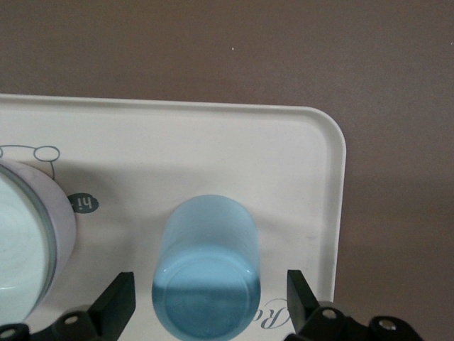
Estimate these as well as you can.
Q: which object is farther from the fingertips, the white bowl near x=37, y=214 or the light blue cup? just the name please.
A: white bowl
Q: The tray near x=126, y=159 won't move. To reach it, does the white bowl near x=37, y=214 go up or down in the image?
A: up
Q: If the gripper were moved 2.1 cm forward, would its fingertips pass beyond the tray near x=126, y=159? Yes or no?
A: no
